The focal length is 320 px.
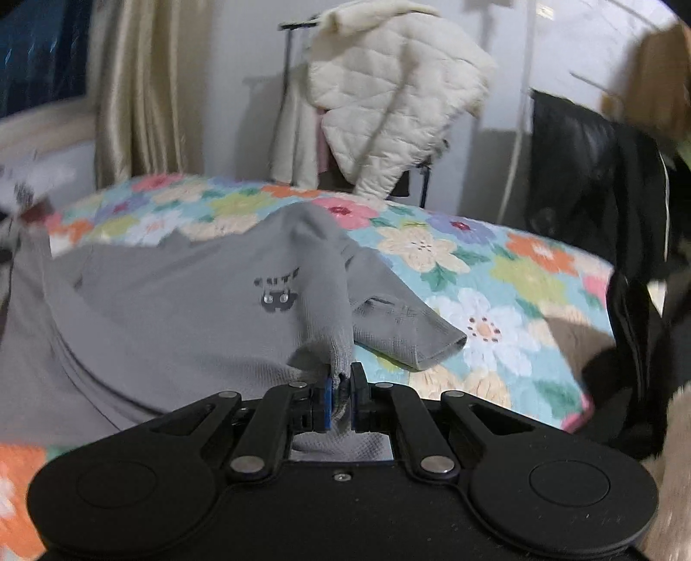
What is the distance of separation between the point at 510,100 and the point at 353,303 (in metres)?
1.106

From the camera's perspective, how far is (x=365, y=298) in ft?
1.102

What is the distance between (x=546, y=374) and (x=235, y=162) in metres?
1.472

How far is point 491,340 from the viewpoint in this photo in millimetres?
314

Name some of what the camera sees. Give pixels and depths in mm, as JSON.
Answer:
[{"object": "short sleeve", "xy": [406, 328], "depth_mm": 310}, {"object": "flowered cover", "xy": [488, 276], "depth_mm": 429}, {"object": "grey knit shirt", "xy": [182, 311], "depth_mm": 302}]

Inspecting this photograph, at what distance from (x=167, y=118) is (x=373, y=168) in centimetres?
84.6

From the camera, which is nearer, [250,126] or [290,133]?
[290,133]

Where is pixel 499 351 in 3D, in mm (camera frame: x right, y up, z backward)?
(162, -51, -299)

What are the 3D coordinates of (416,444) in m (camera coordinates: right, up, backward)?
(0.016, -0.031, -0.063)

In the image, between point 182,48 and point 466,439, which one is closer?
point 466,439

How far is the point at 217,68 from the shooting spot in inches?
44.24

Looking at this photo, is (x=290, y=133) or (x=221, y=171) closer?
(x=290, y=133)

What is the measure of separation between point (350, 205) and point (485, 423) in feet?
1.935

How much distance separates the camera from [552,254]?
53.7 centimetres

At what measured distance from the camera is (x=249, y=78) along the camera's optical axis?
1.128 meters

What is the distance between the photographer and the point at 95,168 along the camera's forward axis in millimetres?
895

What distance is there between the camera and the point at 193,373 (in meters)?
0.222

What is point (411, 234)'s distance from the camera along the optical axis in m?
0.525
